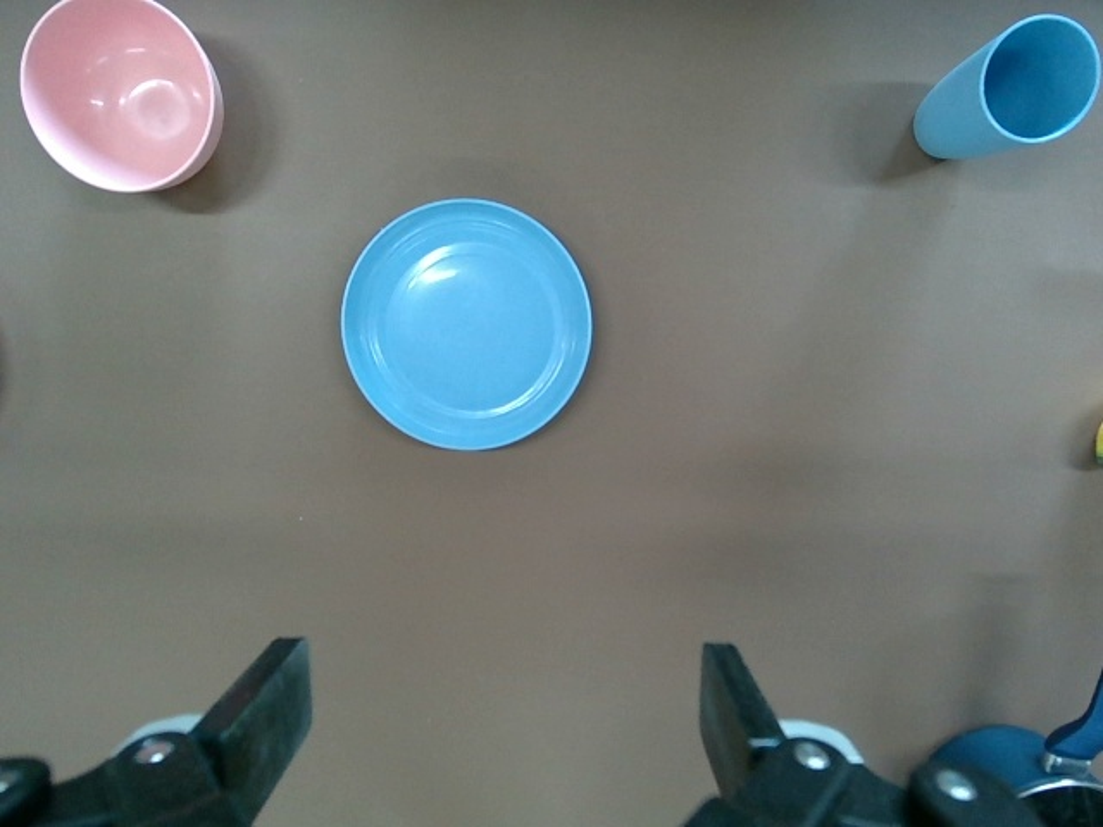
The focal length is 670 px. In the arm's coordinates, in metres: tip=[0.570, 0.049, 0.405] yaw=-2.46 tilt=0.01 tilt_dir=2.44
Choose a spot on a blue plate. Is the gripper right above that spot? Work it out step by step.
Blue plate: pixel (466, 310)
Where the gripper would land: (536, 427)
Error right in the picture ≈ -0.056 m
Error up in the picture ≈ 0.096 m
Picture right, in the arm's axes = (cos(yaw), sin(yaw)) = (cos(-2.46), sin(-2.46)) = (-0.777, -0.630)
Picture up, in the arm's axes = (-sin(yaw), cos(yaw)) = (0.630, -0.777)
Move = error right × picture right + error up × picture up = -0.056 × (-0.777, -0.630) + 0.096 × (0.630, -0.777) = (0.104, -0.039) m
New position = tip + move = (0.570, 0.049) + (0.104, -0.039) = (0.674, 0.010) m
Length of the move = √(0.104² + (-0.039)²) = 0.111 m
Lined up (within 0.02 m)? 0.111 ≥ 0.02, so no
